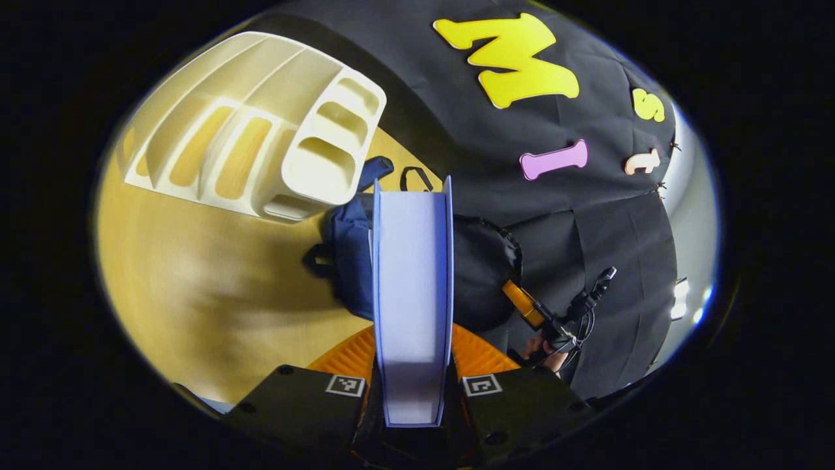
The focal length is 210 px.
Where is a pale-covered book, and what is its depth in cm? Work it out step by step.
Position in the image: (412, 287)
Endpoints: (373, 304), (452, 302)
Apparent span = sqrt((452 - 373)^2 + (304 - 302)^2) = 79 px
True span ≈ 4.0 cm
Distance from the camera = focal length * true span / apparent span = 210 * 4.0 / 79 = 10.6 cm
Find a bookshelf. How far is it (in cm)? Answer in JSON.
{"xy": [260, 130], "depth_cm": 21.1}
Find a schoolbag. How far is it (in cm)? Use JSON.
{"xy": [483, 274], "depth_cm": 35.8}
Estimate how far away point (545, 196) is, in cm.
77.9
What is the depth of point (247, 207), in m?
0.21
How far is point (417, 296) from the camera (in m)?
0.10
